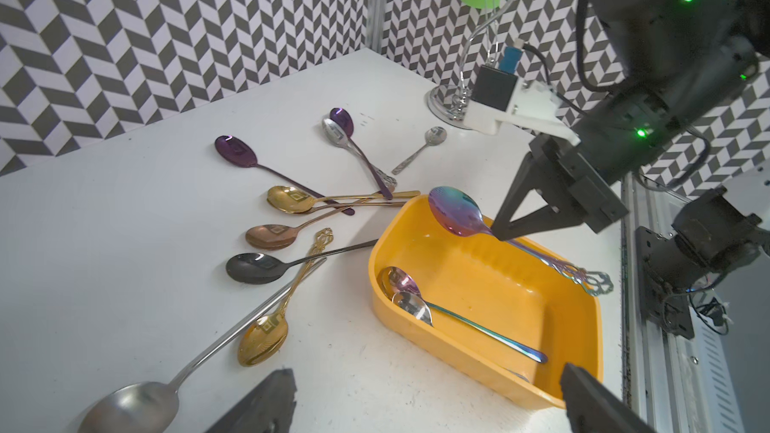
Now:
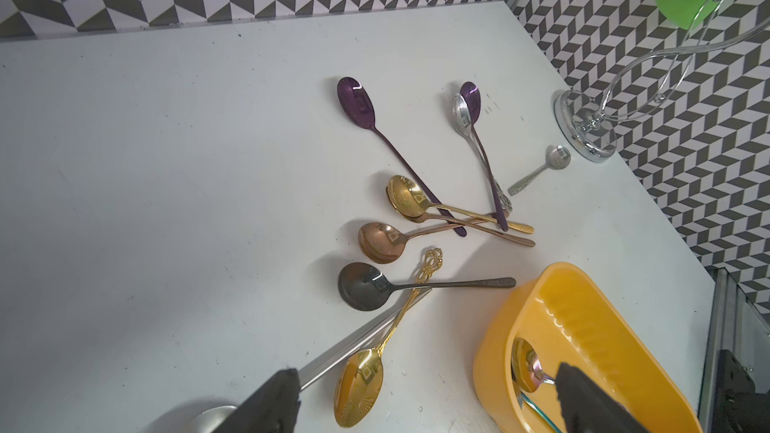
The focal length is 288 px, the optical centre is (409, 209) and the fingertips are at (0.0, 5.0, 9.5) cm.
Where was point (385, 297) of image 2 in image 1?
[278, 273]
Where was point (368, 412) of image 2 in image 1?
[273, 354]
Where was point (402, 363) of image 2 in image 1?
[306, 317]
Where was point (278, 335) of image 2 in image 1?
[187, 325]
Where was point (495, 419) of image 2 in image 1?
[403, 335]
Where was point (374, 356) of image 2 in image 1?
[274, 315]
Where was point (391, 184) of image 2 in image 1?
[273, 194]
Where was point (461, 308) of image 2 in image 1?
[358, 265]
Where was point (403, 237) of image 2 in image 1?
[293, 229]
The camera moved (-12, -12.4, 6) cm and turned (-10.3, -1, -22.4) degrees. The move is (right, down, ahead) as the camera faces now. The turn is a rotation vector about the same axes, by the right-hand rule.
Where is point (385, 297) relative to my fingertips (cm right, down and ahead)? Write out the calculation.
In image 1: (278, 273)
Lens distortion: small
Corrected for the turn = (278, 273) rotated by (10.3, 1, 22.4) degrees = (281, 169)
Parallax in y = 169 - 297 = -128 px
Pixels from centre = 169 - 209 = -40 px
Depth = (focal length * move down - pixels from centre * move ahead) / parallax = (288 * (-12.4) - (-40) * 6) / (-128) = (-3571.2 - (-240)) / (-128) = -3331.2 / (-128) = 26.0 cm
Right of the camera ≈ -2.2 cm
Down from the camera ≈ 7.5 cm
From the fingertips = (right, down, depth) - fingertips = (-2.2, 7.5, 26.0) - (0.0, 5.0, 9.5) = (-2.2, 2.5, 16.5) cm
Is that point where the fingertips would close? no
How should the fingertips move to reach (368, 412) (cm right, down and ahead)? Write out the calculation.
In image 1: (273, 354)
Lens distortion: small
Corrected for the turn = (273, 354) rotated by (10.3, 1, 22.4) degrees = (253, 238)
Parallax in y = 238 - 412 = -174 px
Pixels from centre = 238 - 209 = 29 px
Depth = (focal length * move down - pixels from centre * move ahead) / parallax = (288 * (-12.4) - 29 * 6) / (-174) = (-3571.2 - 174) / (-174) = -3745.2 / (-174) = 21.5 cm
Right of the camera ≈ -3.2 cm
Down from the camera ≈ 14.2 cm
From the fingertips = (right, down, depth) - fingertips = (-3.2, 14.2, 21.5) - (0.0, 5.0, 9.5) = (-3.2, 9.2, 12.0) cm
Is that point where the fingertips would close? no
